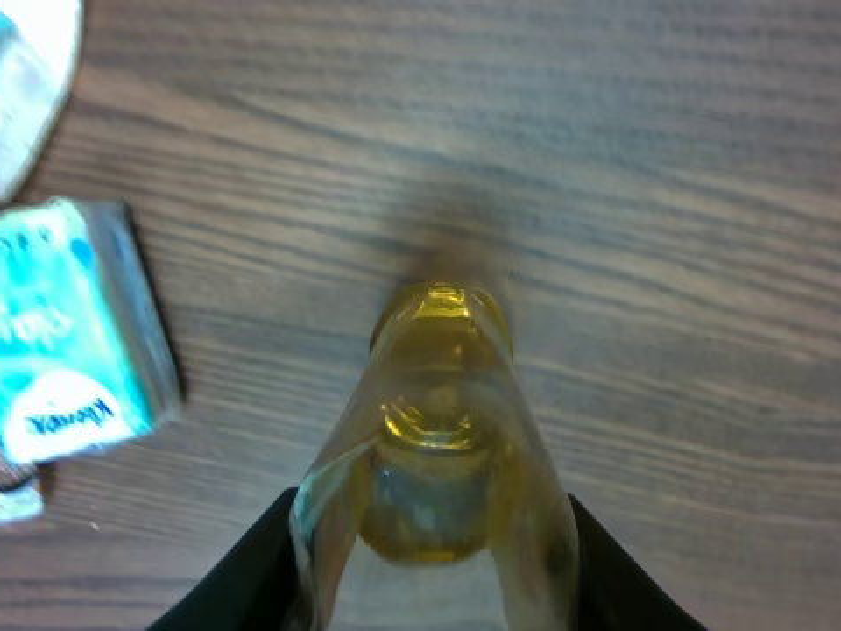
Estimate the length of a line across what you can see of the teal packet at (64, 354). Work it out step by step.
True span ≈ 7.5 cm
Edge pixels: (19, 209), (93, 447)
Span in pixels = √((93 - 19)² + (447 - 209)²) = 249 px
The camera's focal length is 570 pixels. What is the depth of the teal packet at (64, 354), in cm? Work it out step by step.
Depth = focal length · true span / span in pixels = 570 · 7.5 / 249 = 17.2 cm
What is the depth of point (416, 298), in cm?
19.1
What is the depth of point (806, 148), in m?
0.18
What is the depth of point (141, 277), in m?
0.19
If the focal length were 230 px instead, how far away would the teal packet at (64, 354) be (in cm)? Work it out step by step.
Depth = focal length · true span / span in pixels = 230 · 7.5 / 249 = 6.9 cm
